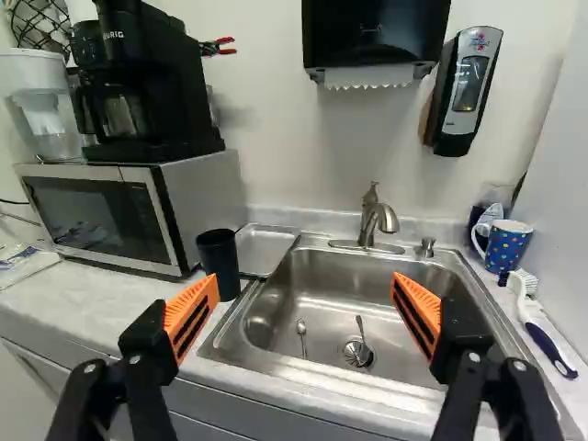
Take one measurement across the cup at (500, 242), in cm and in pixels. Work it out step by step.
True size ≈ 14.9 cm
Endpoints: (487, 269), (512, 220)
Apparent size = √((512 - 487)² + (269 - 220)²) = 55 px
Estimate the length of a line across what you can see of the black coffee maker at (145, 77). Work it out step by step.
True size ≈ 33.4 cm
Endpoints: (72, 93), (201, 66)
Apparent size = √((201 - 72)² + (93 - 66)²) = 132 px
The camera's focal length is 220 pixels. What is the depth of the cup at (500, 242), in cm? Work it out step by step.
Distance from the camera = focal length · true size / apparent size = 220 · 14.9 / 55 = 59.6 cm
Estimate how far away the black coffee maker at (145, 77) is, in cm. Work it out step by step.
Distance from the camera = focal length · true size / apparent size = 220 · 33.4 / 132 = 55.7 cm
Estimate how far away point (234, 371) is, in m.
0.387
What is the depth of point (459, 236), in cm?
75.2
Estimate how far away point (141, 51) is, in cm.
44.5
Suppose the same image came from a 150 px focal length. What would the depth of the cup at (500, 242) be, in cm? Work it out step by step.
Distance from the camera = focal length · true size / apparent size = 150 · 14.9 / 55 = 40.6 cm
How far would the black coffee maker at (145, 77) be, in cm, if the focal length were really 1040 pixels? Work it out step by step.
Distance from the camera = focal length · true size / apparent size = 1040 · 33.4 / 132 = 263.2 cm
